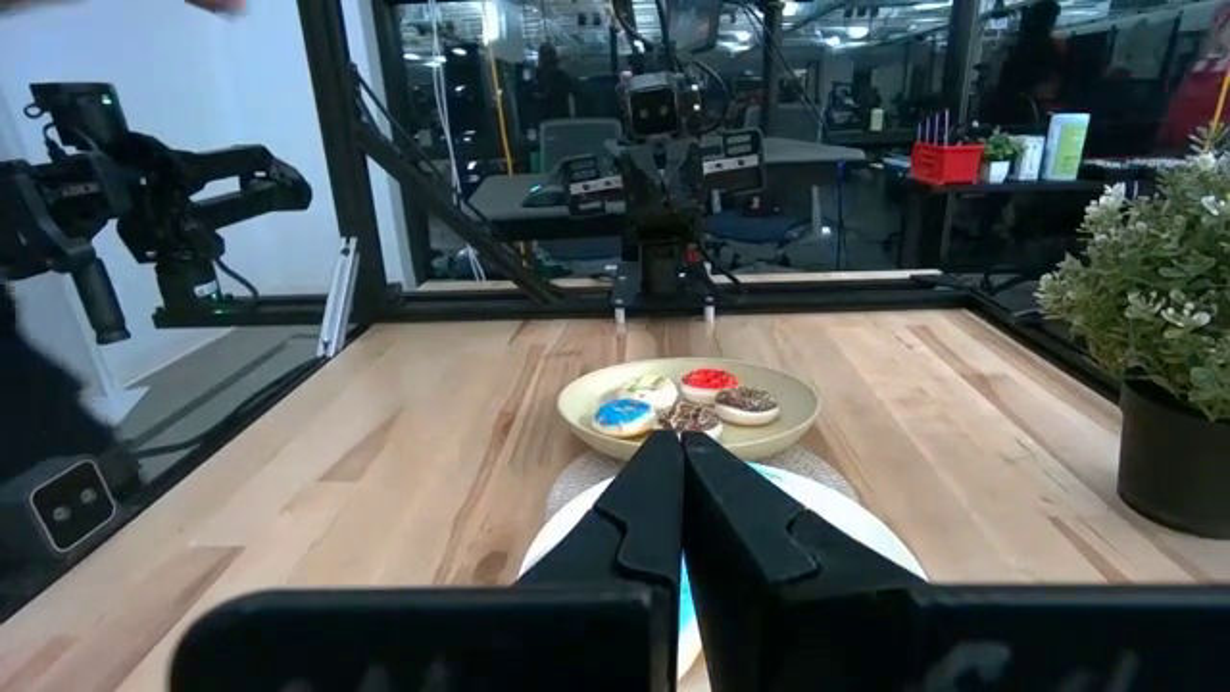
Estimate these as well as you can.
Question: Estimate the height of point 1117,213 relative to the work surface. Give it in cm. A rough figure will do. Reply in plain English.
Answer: It's 18 centimeters up.

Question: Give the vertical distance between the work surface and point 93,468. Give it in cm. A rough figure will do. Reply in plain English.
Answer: Its height is 5 centimeters.

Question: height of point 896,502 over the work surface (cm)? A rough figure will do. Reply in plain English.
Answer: It's 0 centimeters up.

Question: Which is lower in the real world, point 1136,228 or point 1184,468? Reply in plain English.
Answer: Point 1184,468 is lower.

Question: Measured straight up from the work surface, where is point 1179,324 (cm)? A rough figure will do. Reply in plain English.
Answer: Its height is 13 centimeters.

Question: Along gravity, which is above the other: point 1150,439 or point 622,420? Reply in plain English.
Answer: Point 1150,439 is higher.

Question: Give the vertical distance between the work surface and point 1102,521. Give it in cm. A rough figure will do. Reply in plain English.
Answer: Its height is 0 centimeters.

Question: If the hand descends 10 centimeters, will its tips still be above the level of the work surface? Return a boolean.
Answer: True.

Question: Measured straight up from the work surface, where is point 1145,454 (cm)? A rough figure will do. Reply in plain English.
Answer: Its height is 4 centimeters.

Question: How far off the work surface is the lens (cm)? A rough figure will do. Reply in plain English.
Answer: The camera is at 25 centimeters.

